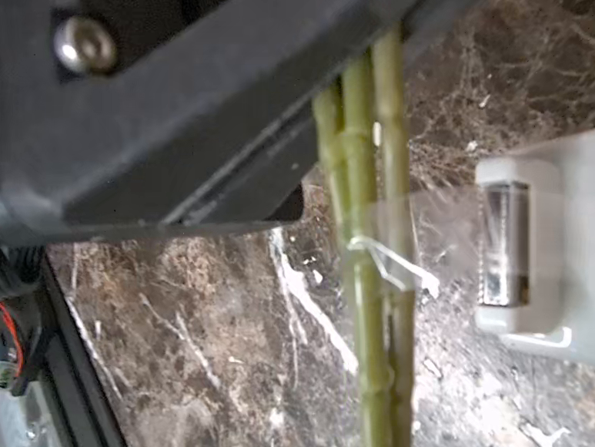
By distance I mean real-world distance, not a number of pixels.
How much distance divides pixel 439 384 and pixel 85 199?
128 millimetres

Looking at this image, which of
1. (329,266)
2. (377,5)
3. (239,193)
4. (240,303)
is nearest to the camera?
(377,5)

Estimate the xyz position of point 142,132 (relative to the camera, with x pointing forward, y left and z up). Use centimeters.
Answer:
(7.0, 1.9, 1.1)

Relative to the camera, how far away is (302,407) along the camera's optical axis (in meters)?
0.210

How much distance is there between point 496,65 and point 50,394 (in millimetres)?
351

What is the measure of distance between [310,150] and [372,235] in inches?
1.01

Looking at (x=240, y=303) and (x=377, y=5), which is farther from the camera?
(x=240, y=303)

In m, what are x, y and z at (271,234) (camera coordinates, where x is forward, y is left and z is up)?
(0.230, 0.009, -0.005)

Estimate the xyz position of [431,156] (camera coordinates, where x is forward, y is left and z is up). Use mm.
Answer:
(173, -47, 22)

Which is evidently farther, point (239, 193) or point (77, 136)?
point (239, 193)

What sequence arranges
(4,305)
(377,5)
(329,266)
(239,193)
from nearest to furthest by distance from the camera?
(377,5) → (239,193) → (329,266) → (4,305)

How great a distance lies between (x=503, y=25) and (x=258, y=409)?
0.172 meters

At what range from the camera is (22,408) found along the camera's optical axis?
0.403 metres

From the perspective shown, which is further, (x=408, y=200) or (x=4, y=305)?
(x=4, y=305)

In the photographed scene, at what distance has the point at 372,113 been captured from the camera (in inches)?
2.84

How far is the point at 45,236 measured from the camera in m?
0.081

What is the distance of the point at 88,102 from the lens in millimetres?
73

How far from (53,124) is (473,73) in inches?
5.14

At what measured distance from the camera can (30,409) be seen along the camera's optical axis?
391 millimetres

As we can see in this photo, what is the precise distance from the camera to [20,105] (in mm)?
75

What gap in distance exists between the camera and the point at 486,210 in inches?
4.54

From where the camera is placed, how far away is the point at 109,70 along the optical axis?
7.6 centimetres

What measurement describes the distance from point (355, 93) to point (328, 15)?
12 millimetres
